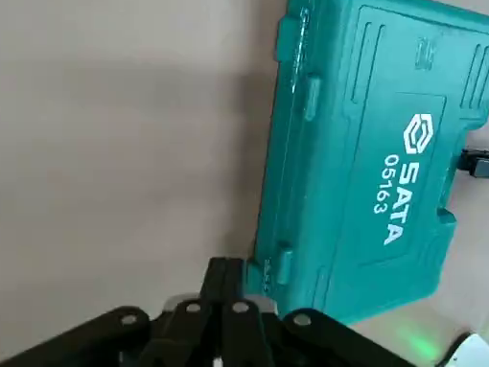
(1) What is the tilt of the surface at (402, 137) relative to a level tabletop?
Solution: 3°
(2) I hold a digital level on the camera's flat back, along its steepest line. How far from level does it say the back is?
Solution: 39°
